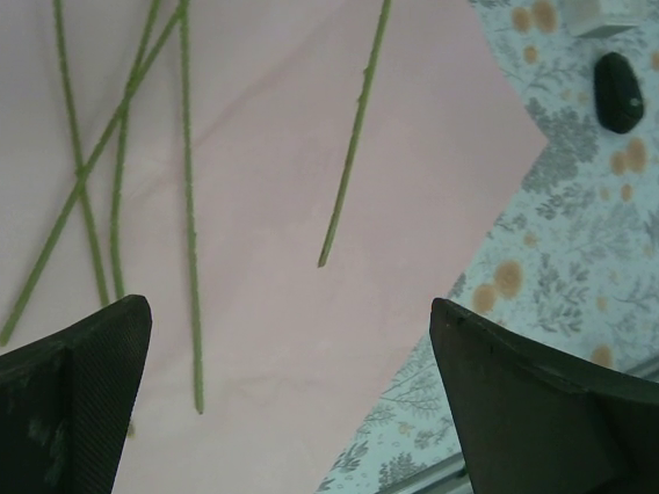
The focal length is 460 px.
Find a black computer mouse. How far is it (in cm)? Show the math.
Pixel: (620, 106)
Endpoints: (611, 52), (624, 132)
Span in pixels = √((624 - 611)² + (132 - 52)²) = 81 px
Actual span ≈ 9.7 cm
Distance from the camera = focal length × actual span / span in pixels = 460 × 9.7 / 81 = 55.1 cm
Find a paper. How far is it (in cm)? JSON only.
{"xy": [305, 341], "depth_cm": 37.0}
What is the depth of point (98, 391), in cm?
11.0
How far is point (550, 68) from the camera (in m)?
0.51
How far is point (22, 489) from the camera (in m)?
0.08
